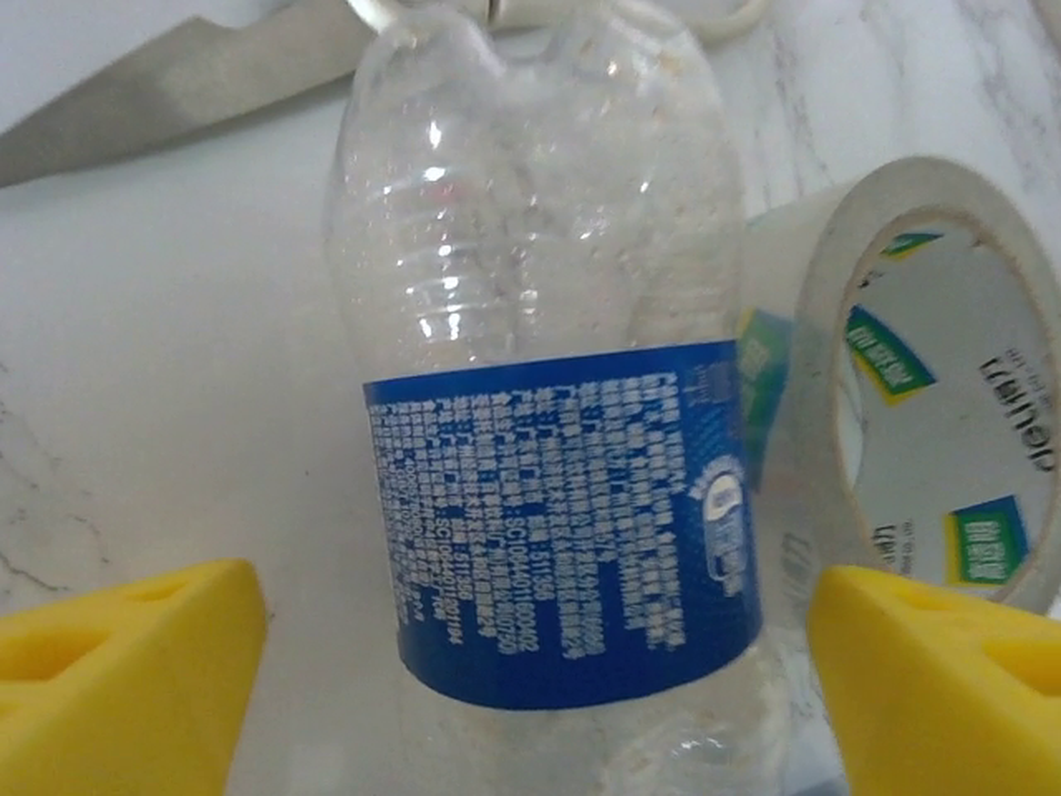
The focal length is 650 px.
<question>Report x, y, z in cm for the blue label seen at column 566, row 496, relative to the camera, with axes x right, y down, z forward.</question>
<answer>(0.4, 1.2, 7.5)</answer>
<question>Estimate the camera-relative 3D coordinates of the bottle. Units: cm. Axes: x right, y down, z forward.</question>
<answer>(0.1, -1.8, 7.6)</answer>
